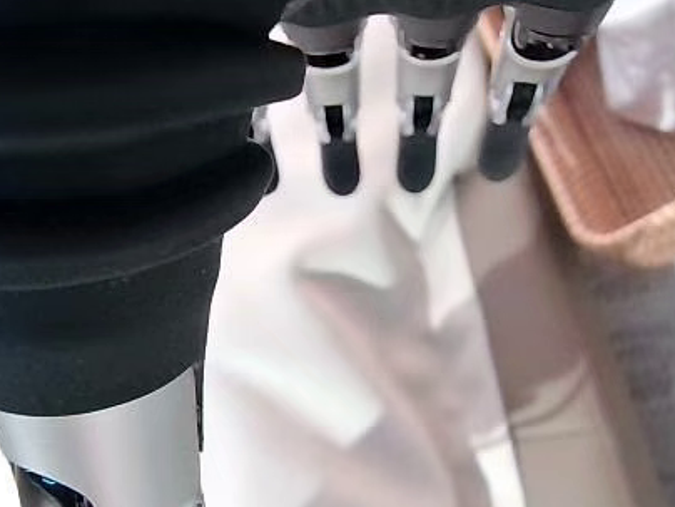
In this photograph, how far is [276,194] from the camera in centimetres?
38.2

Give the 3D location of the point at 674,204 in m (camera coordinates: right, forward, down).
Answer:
(0.192, 0.307, -0.027)

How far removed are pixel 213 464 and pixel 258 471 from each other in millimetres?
29

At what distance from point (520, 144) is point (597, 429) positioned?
0.909 ft

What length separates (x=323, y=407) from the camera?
0.340 m

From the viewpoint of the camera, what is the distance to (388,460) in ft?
1.120

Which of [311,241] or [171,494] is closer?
[171,494]

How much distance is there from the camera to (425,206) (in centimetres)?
42.9

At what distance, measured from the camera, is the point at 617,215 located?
1.400 ft

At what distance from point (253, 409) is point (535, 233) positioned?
0.819ft

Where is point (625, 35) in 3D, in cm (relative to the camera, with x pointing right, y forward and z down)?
(20.5, 39.8, -15.3)

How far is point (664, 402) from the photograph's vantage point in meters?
0.508

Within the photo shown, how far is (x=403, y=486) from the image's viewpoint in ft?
1.108

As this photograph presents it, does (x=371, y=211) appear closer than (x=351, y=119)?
No

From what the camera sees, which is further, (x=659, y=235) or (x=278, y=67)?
(x=659, y=235)

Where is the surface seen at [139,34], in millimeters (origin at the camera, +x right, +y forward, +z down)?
(-19, 54, -21)

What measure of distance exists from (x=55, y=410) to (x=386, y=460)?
1.003 feet

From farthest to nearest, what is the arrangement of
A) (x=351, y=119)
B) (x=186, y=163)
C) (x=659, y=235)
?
(x=659, y=235), (x=351, y=119), (x=186, y=163)

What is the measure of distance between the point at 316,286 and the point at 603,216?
218 mm

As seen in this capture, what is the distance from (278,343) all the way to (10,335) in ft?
0.952

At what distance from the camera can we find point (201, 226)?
6.5 cm

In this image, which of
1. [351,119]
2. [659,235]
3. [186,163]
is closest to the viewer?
[186,163]

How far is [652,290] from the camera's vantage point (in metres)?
0.532
